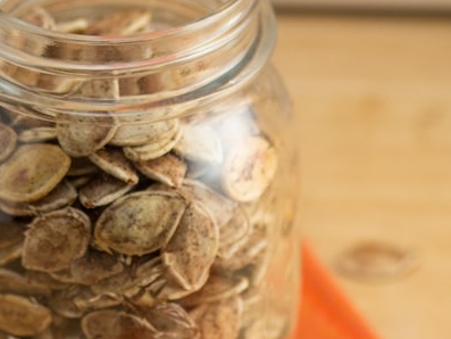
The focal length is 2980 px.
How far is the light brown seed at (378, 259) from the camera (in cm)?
73.6
